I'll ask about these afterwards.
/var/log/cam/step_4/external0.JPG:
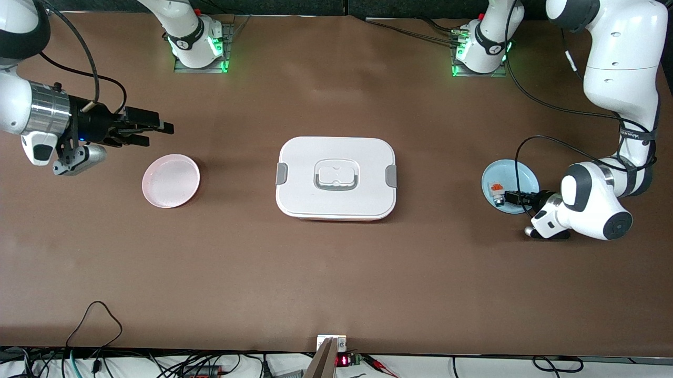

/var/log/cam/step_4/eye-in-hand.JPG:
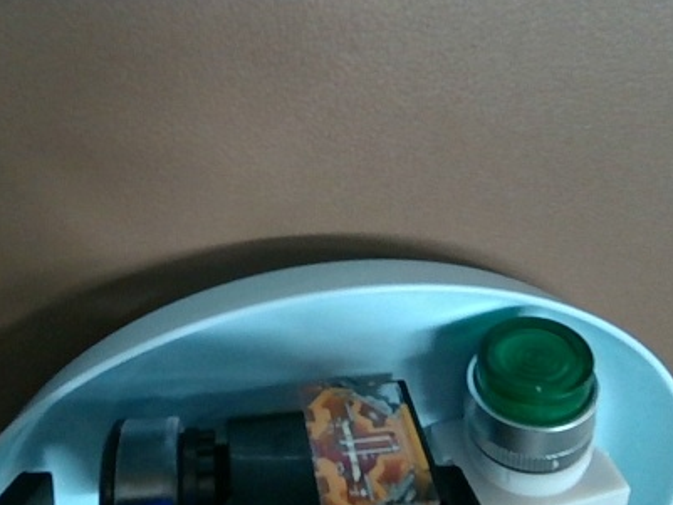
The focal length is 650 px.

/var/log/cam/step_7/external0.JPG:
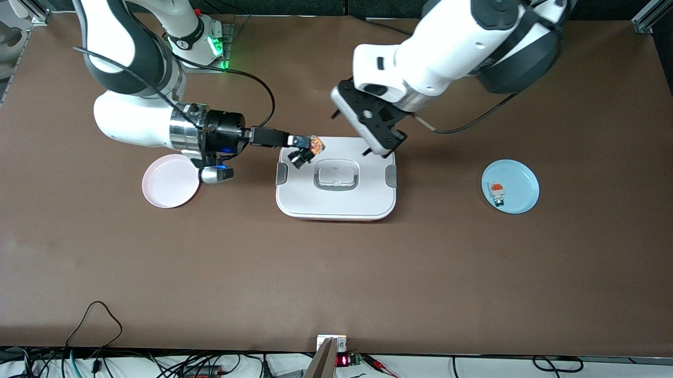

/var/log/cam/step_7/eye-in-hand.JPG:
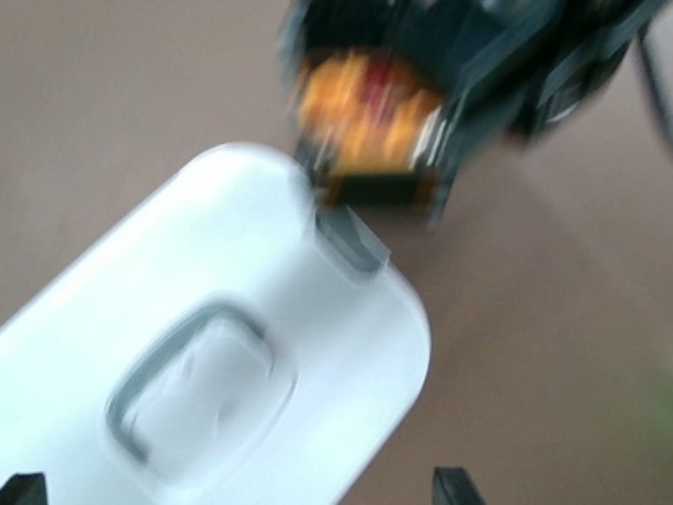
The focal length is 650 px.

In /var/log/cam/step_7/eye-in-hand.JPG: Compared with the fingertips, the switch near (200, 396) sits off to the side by 48 mm to the left.
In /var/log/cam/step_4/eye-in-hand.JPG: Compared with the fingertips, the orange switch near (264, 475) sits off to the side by 6 mm to the right.
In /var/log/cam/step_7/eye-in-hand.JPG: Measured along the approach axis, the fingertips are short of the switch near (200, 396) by 270 mm.
